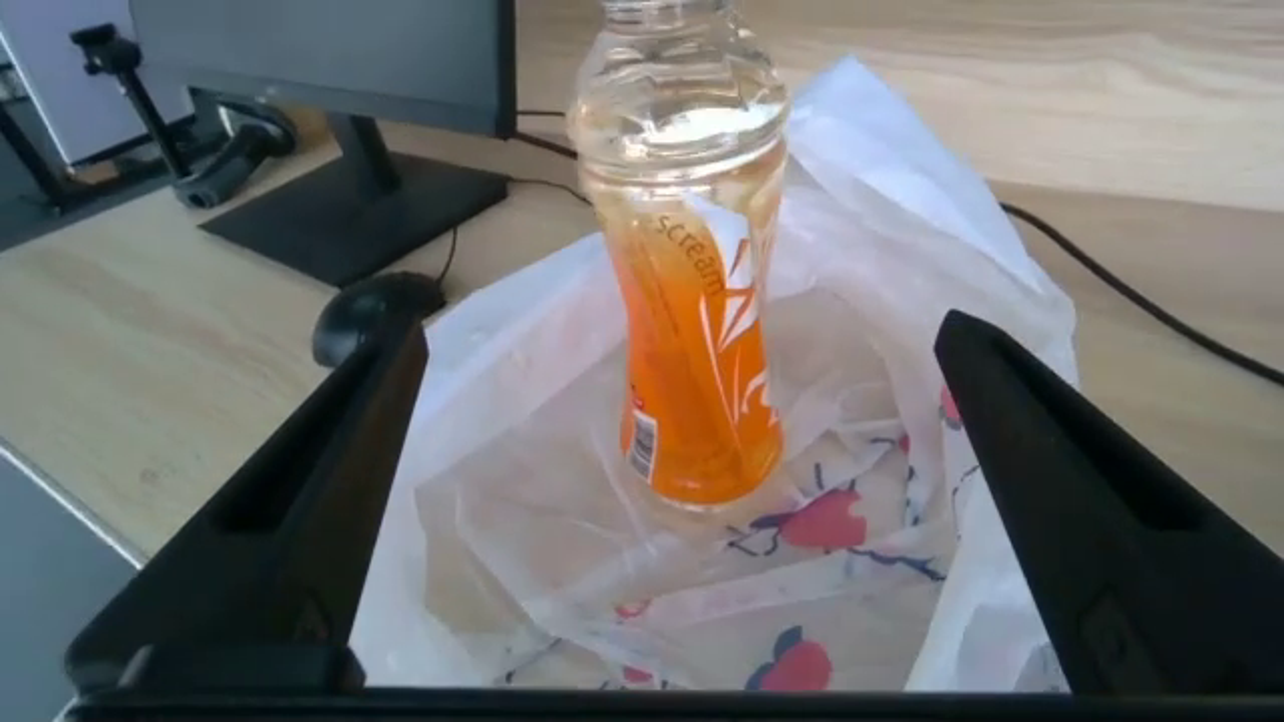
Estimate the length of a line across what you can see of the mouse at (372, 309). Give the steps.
True size ≈ 7.9 cm
Edge pixels: (314, 342), (430, 278)
Apparent size = √((430 − 314)² + (342 − 278)²) = 132 px
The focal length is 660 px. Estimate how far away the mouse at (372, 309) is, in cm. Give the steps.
Distance = focal length × true size / apparent size = 660 × 7.9 / 132 = 39.5 cm
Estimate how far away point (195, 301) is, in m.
0.476
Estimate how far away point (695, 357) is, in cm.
21.4
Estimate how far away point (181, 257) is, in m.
0.535
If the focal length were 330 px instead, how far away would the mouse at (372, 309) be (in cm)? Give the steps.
Distance = focal length × true size / apparent size = 330 × 7.9 / 132 = 19.8 cm
